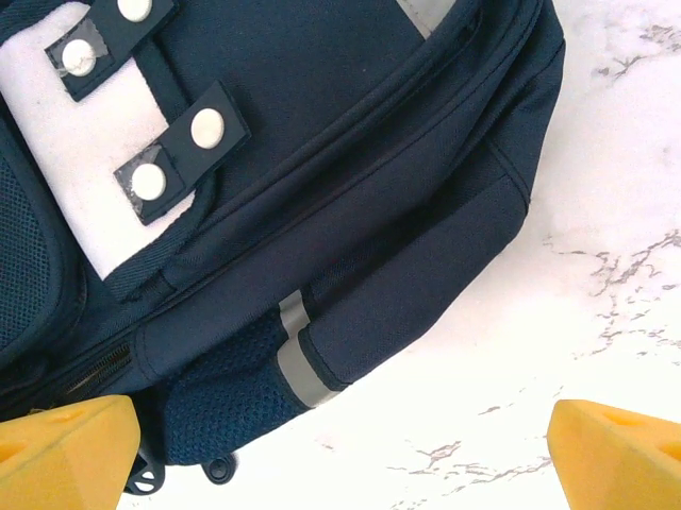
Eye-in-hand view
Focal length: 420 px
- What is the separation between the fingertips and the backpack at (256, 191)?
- 2.5 inches
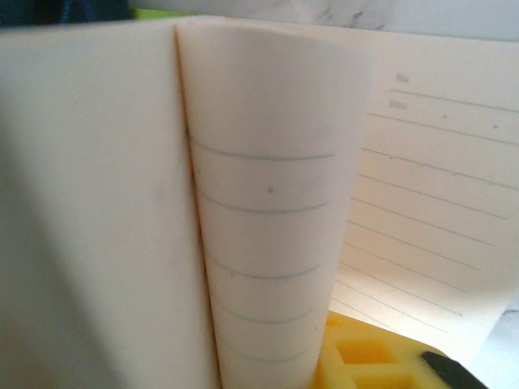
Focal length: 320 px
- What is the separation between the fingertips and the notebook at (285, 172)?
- 2.5 inches
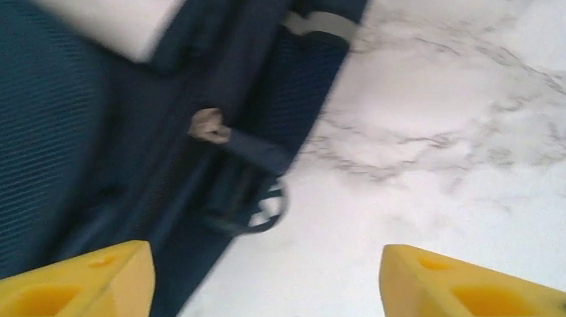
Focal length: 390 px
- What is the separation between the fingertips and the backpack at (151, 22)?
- 4.4 inches
